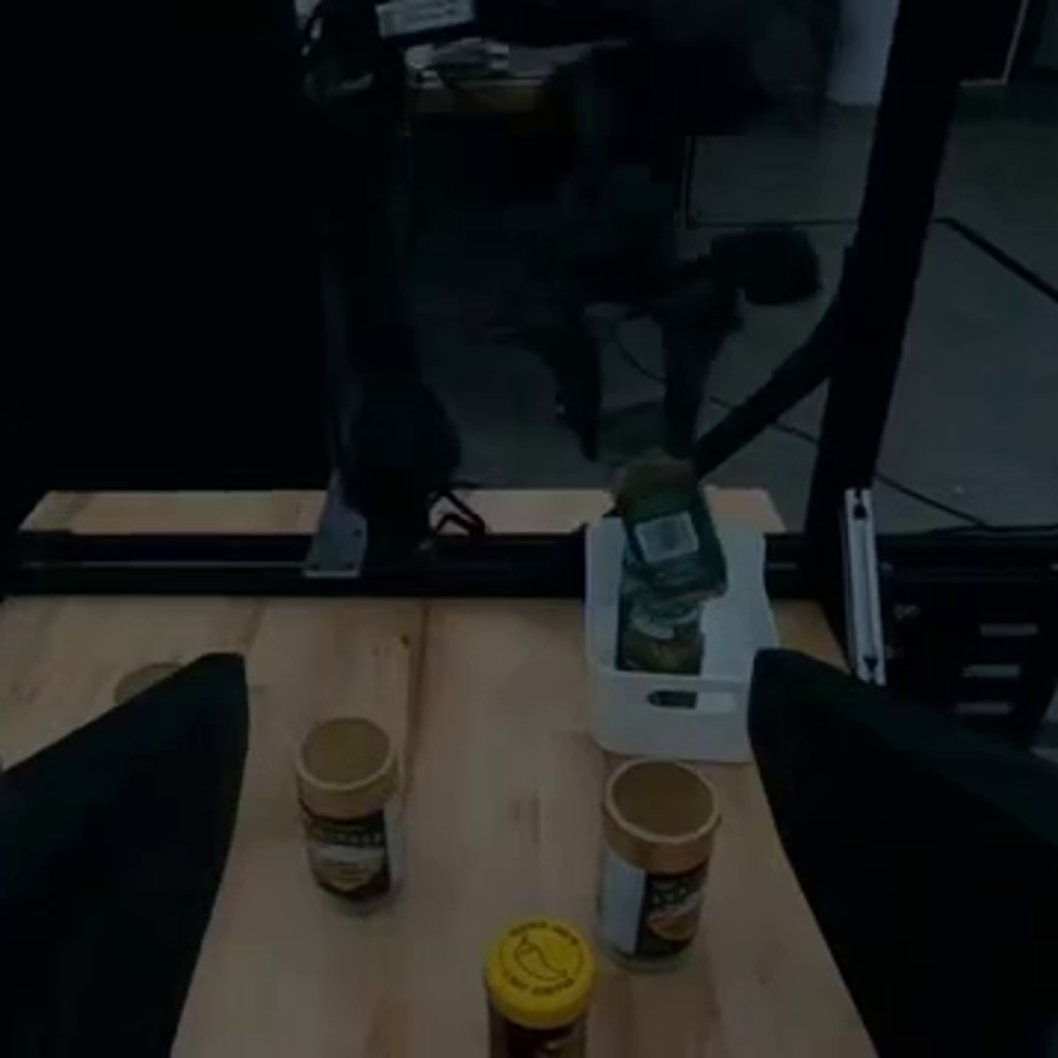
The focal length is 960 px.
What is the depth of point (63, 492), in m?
1.026
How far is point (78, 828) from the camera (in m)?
0.066
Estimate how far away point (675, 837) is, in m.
0.474
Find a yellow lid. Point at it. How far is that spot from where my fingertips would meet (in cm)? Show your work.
Where the fingertips would meet: at (509, 702), depth ≈ 11.0 cm
Yellow lid: at (542, 967), depth ≈ 41.9 cm
Ahead = object depth - fingertip depth = 41.9 - 11.0 = 30.9 cm
Right of the fingertips ≈ 4.3 cm
Down from the fingertips ≈ 17.1 cm
Distance = sqrt(ahead^2 + right^2 + down^2) = sqrt(30.9^2 + 4.3^2 + 17.1^2) = 35.6 cm
